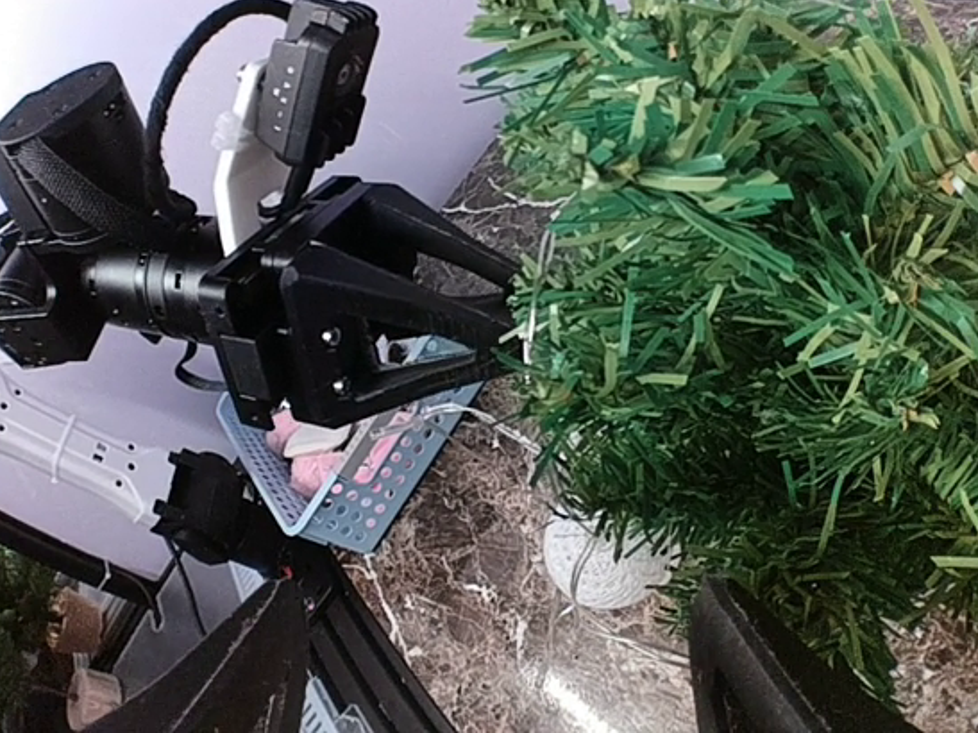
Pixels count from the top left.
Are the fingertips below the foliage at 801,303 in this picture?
Yes.

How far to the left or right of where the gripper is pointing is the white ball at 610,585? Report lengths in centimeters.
Right by 6.6 centimeters.

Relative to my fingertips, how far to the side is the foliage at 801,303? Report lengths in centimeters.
Right by 5.1 centimeters.

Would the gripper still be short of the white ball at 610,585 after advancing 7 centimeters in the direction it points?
Yes.

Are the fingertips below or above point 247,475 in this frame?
Below.

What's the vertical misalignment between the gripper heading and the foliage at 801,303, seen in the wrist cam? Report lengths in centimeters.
Up by 4.7 centimeters.

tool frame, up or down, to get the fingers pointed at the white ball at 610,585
Down.

